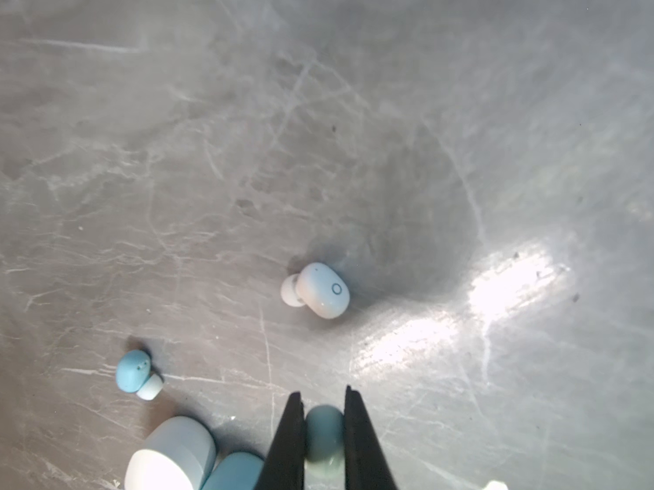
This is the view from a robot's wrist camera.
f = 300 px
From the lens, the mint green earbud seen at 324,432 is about 81 mm away.
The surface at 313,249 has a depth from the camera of 120 mm.
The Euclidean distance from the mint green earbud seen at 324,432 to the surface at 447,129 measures 92 mm.
